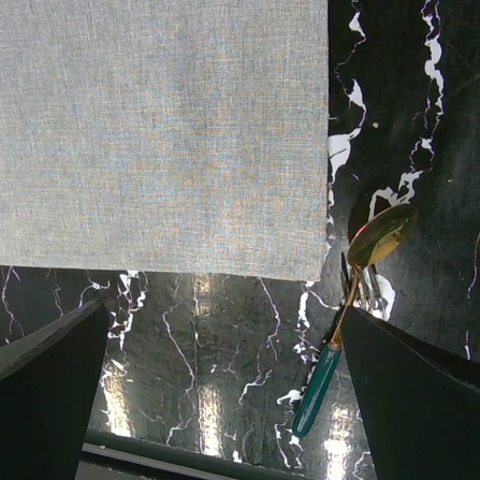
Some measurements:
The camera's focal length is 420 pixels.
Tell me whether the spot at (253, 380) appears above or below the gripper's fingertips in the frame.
Below
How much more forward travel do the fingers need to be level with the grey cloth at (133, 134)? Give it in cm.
15.4 centimeters
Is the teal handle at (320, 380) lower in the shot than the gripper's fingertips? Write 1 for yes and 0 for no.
1
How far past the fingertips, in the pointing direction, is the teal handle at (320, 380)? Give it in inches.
1.5 inches
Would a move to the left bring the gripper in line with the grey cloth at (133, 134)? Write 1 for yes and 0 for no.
1
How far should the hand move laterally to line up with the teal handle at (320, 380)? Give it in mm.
Right by 66 millimeters
